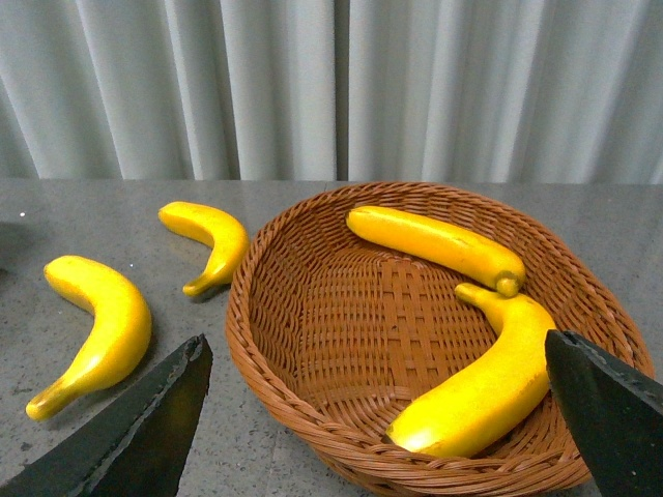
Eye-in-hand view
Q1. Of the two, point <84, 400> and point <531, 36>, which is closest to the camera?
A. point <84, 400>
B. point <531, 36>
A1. A

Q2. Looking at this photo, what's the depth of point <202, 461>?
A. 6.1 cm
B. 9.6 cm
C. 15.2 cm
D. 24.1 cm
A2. D

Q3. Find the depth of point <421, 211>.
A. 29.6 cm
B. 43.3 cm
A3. B

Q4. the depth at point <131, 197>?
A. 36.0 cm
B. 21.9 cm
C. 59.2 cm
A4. C

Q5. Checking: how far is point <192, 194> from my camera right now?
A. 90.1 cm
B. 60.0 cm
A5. B

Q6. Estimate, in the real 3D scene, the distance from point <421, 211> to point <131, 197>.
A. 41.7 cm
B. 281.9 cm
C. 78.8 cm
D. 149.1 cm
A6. A

